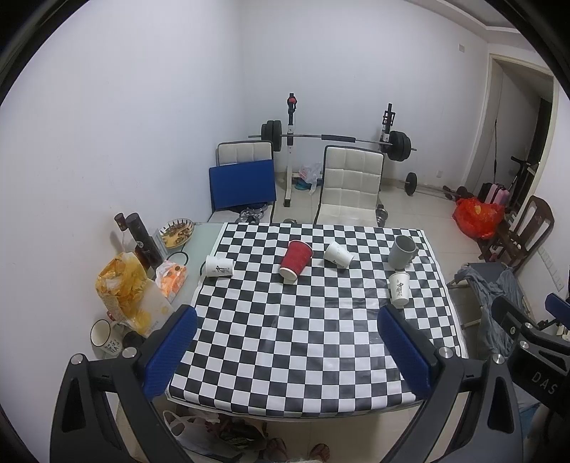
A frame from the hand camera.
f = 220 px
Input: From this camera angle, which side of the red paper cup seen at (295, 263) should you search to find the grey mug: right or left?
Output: right
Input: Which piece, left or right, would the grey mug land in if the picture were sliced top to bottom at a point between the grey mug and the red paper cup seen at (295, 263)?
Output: right
